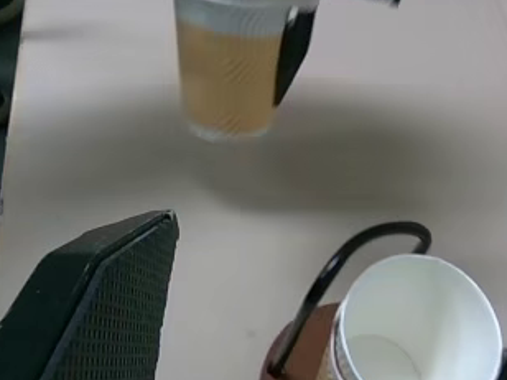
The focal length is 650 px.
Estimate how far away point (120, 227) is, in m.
0.090
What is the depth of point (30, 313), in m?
0.068
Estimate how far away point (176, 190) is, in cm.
40.9
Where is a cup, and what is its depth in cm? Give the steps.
Location: (231, 35)
Endpoints: (178, 55), (279, 55)
Size in pixels = 279 − 178 = 101 px
True size ≈ 4.9 cm
Depth = focal length × true size ÷ size in pixels = 650 × 4.9 ÷ 101 = 31.5 cm
